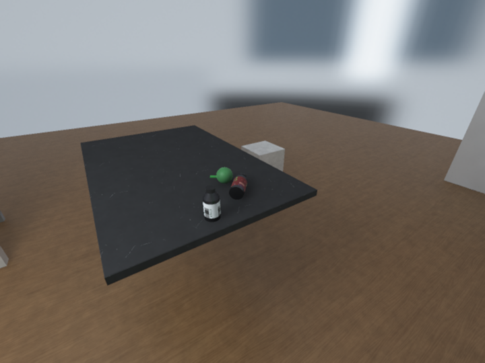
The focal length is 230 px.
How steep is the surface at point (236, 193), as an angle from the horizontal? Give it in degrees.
90
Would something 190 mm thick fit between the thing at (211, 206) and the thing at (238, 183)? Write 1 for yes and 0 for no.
0
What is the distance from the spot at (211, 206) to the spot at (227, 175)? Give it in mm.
238
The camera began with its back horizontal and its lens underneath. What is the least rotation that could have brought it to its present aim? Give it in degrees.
62
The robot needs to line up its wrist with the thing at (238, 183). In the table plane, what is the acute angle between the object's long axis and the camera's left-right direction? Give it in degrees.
81
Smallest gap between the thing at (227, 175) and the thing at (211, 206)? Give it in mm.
179
